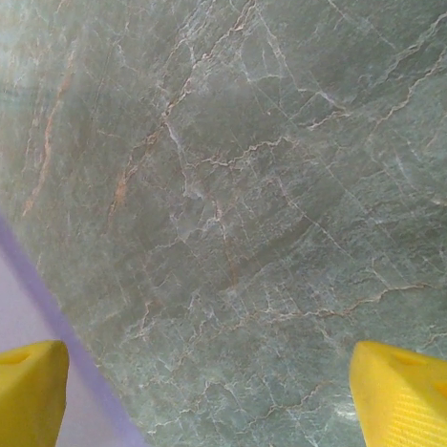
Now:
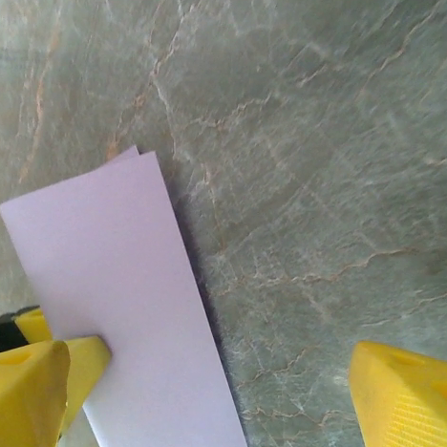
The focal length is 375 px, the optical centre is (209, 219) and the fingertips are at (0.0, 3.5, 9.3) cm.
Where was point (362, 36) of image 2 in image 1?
[369, 87]
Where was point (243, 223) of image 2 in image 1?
[254, 259]
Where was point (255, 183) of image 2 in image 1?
[266, 221]
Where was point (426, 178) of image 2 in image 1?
[434, 217]
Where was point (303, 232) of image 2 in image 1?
[315, 268]
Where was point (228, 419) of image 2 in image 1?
out of view
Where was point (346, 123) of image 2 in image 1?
[355, 165]
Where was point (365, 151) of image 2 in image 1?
[374, 192]
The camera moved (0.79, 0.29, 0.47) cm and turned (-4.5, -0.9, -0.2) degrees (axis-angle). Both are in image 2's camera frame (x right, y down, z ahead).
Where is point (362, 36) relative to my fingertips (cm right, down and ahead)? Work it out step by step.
In image 1: (369, 87)
Lens distortion: small
Without the rotation = (369, 87) rotated by (4.5, 0.9, 0.2) degrees = (382, 52)
Shift in x = 382 − 362 = 20 px
Pixels from centre = 382 − 209 = 173 px
Depth = (focal length × move right − pixels from centre × move ahead) / shift = (375 × 0.79 − 173 × 0.47) / 20 = (296.25 − 81.31) / 20 = 214.94 / 20 = 10.7 cm
Right of the camera = (x − centre x) × depth / focal length = (362 − 209) × 10.7 / 375 = 4.4 cm
Down from the camera = (y − centre y) × depth / focal length = (36 − 219) × 10.7 / 375 = -5.2 cm
Offset = (right, down, depth) − fingertips = (4.4, -5.2, 10.7) − (0.0, 3.5, 9.3) = (4.4, -8.7, 1.4) cm
Between the fingers? no
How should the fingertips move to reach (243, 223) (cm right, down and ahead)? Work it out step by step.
In image 1: (254, 259)
Lens distortion: small
Without the rotation = (254, 259) rotated by (4.5, 0.9, 0.2) degrees = (260, 230)
Shift in x = 260 − 243 = 17 px
Pixels from centre = 260 − 209 = 51 px
Depth = (focal length × move right − pixels from centre × move ahead) / shift = (375 × 0.79 − 51 × 0.47) / 17 = (296.25 − 23.97) / 17 = 272.28 / 17 = 16.0 cm
Right of the camera = (x − centre x) × depth / focal length = (243 − 209) × 16.0 / 375 = 1.5 cm
Down from the camera = (y − centre y) × depth / focal length = (223 − 219) × 16.0 / 375 = 0.2 cm
Offset = (right, down, depth) − fingertips = (1.5, 0.2, 16.0) − (0.0, 3.5, 9.3) = (1.5, -3.3, 6.7) cm
Between the fingers? no
